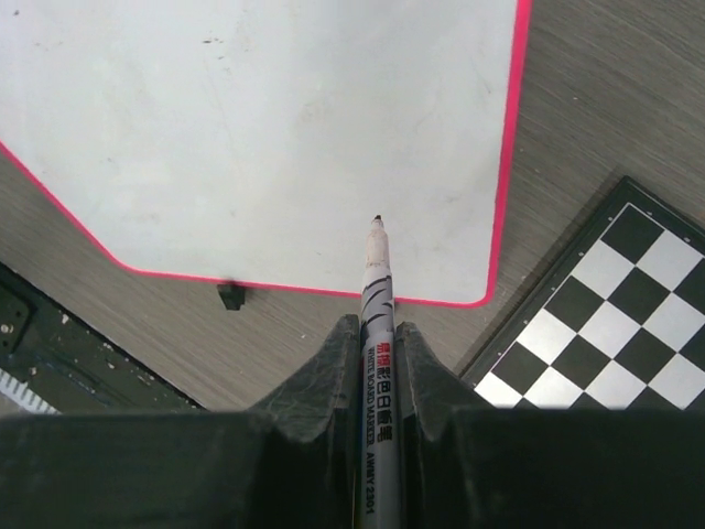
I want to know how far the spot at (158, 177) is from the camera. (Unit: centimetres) 34.0 cm
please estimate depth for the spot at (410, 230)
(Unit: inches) 12.8 in
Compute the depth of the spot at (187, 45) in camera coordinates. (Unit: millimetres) 244 mm
